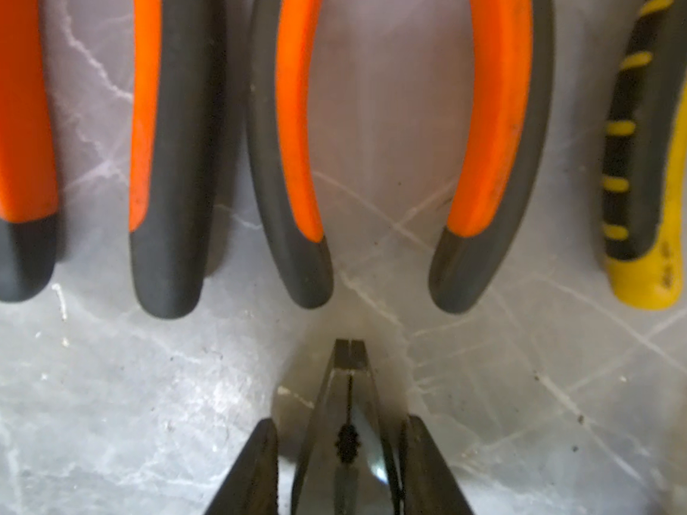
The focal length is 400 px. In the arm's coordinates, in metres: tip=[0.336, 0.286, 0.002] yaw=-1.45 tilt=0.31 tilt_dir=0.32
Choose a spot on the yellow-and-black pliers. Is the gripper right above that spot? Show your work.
Yellow-and-black pliers: at (344, 471)
Going straight down, the gripper lands at: (332, 441)
Error right in the picture ~ 0.004 m
Error up in the picture ~ 0.006 m, ignoring height (the point only appears below the landing spot because of the viewpoint)
Picture right, in the arm's axes = (cos(yaw), sin(yaw)) = (cos(-1.45), sin(-1.45)) = (0.121, -0.993)
Picture up, in the arm's axes = (-sin(yaw), cos(yaw)) = (0.993, 0.121)
Move = error right * picture right + error up * picture up = 0.004 * (0.121, -0.993) + 0.006 * (0.993, 0.121) = (0.006, -0.003) m
Goal = tip + move = (0.336, 0.286) + (0.006, -0.003) = (0.342, 0.283) m
Distance to move = sqrt(0.006**2 + (-0.003)**2) = 0.007 m
Lined up (within 0.02 m)? 0.007 < 0.02, so yes
